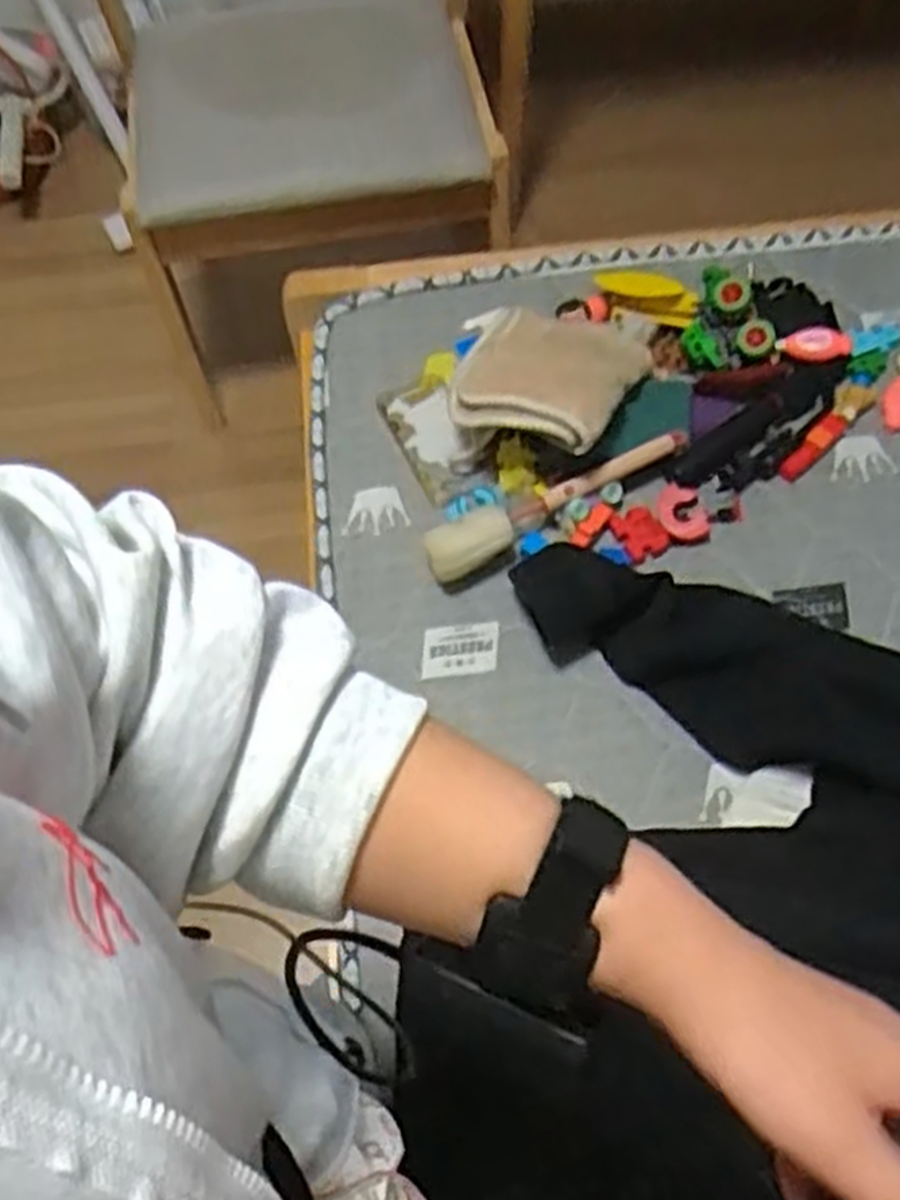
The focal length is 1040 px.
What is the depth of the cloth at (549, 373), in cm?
94.8
